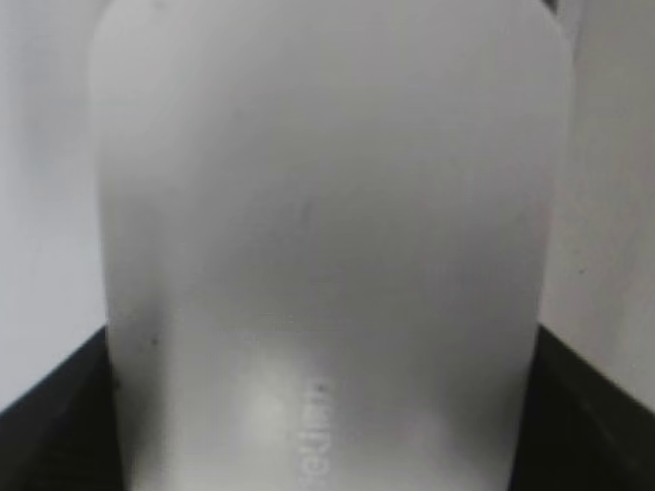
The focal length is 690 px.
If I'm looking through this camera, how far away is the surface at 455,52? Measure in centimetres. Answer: ~8.4 cm
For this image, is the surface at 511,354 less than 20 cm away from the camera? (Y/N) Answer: Y
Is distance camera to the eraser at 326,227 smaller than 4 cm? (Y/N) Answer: N
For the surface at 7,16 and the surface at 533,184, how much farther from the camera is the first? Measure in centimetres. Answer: ~5.5 cm
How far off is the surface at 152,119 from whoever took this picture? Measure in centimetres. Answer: ~8.7 cm
